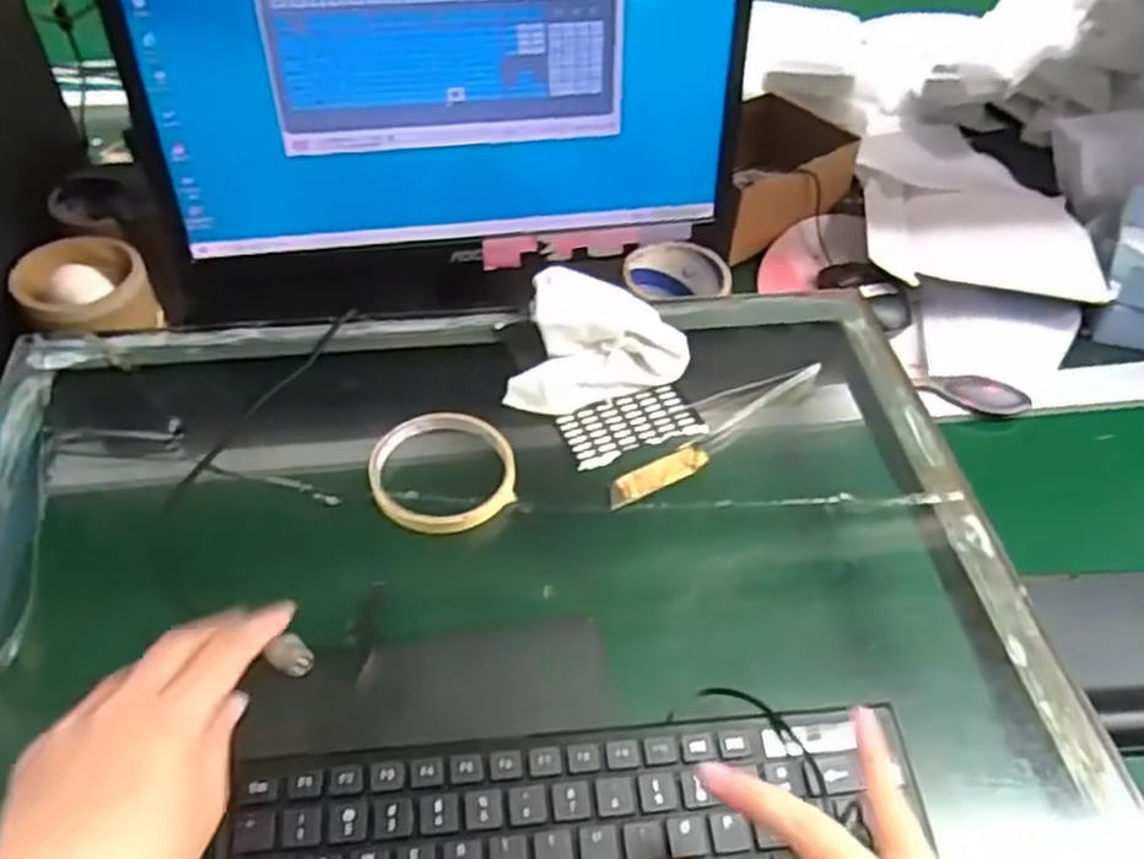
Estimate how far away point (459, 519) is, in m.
0.517
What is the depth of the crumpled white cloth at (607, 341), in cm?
58.7
